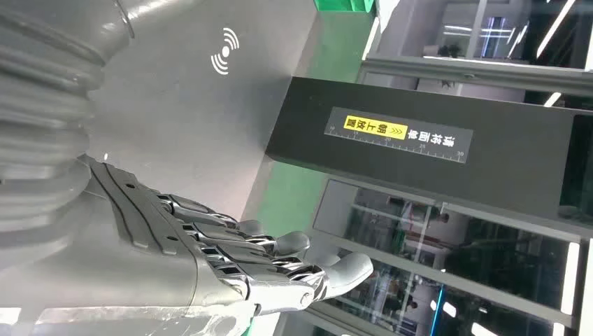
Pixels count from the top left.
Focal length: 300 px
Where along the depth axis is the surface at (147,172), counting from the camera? Somewhere near 0.305 meters.
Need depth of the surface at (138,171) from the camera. The depth is 0.295 meters.
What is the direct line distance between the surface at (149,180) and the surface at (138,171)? ~0.017 meters
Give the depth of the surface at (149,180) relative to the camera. Around 0.309 meters.
